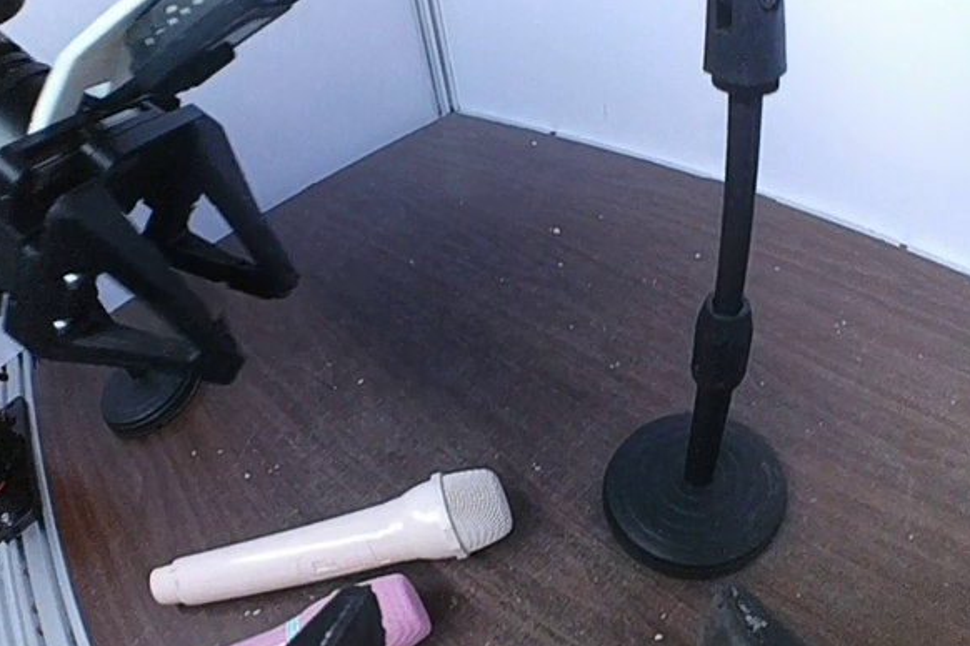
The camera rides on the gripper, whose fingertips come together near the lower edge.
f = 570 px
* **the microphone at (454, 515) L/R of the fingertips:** left
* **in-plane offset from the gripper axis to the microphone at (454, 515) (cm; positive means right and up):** -4.2, -12.0
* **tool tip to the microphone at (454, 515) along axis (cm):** 14.9
